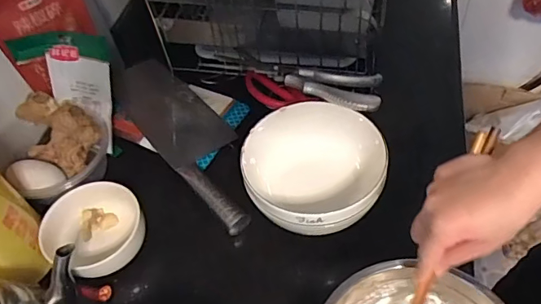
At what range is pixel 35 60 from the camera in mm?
606

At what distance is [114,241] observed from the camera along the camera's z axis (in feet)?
1.790

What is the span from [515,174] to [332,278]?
253 mm

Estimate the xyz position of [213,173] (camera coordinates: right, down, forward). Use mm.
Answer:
(-71, 27, 599)

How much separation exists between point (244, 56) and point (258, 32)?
0.156 ft

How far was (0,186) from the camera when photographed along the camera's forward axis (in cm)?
48.2

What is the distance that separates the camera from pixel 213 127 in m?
0.649

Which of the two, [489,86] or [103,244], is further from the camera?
[489,86]

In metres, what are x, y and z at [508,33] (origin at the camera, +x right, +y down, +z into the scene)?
(0.592, -0.296, 1.104)

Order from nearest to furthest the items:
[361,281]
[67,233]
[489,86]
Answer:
[361,281] → [67,233] → [489,86]

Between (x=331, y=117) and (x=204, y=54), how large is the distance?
9.04 inches

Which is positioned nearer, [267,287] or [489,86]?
[267,287]

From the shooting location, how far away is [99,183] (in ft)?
1.800

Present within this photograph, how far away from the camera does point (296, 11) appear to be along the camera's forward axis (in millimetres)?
579

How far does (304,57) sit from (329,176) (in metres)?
0.196

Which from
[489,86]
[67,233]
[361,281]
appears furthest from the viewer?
[489,86]

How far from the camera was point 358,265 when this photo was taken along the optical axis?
1.739 feet

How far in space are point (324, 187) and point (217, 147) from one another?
167mm

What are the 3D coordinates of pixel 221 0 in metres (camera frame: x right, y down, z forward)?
(-0.060, -0.188, 0.588)

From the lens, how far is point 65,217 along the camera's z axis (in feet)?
1.812

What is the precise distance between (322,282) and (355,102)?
209mm

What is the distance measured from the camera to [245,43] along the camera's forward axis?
63.6 centimetres

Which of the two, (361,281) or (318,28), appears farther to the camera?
(318,28)
